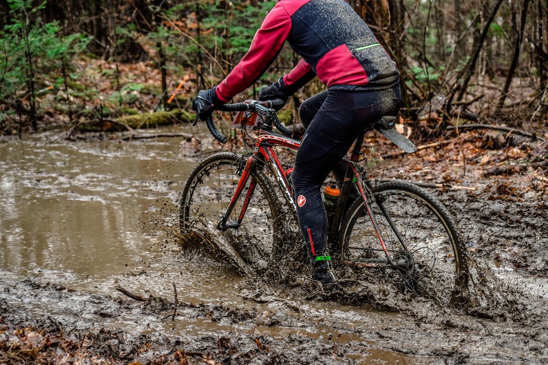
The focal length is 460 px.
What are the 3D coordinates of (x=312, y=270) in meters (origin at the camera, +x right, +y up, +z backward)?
(0.30, -0.68, -3.54)

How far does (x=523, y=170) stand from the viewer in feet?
20.0

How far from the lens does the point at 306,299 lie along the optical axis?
3.47 meters

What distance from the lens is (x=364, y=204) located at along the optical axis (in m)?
3.39

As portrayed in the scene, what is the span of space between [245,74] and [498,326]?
2363mm

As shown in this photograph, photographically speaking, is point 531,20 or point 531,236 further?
point 531,20

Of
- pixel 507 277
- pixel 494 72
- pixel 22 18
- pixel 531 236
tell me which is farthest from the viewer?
pixel 494 72

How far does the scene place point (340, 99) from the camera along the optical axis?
10.00ft

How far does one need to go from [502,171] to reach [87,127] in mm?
8216

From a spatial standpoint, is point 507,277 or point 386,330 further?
point 507,277

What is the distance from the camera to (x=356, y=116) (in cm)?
306

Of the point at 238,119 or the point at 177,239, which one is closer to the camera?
the point at 238,119

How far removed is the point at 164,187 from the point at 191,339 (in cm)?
393

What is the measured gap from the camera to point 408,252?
3.35 m

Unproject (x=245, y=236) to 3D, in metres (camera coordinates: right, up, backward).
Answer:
(-0.27, -0.51, -4.35)

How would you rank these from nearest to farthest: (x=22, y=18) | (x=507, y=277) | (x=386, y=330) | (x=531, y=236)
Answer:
(x=386, y=330), (x=507, y=277), (x=531, y=236), (x=22, y=18)

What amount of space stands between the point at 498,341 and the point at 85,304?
9.12ft

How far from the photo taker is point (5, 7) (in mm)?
14258

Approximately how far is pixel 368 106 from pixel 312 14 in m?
0.71

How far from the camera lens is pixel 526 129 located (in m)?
7.65

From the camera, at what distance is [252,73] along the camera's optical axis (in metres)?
3.22

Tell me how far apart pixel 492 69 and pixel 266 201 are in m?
15.3

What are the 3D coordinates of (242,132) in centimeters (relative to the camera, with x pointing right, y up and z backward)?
(-27, 44, -398)
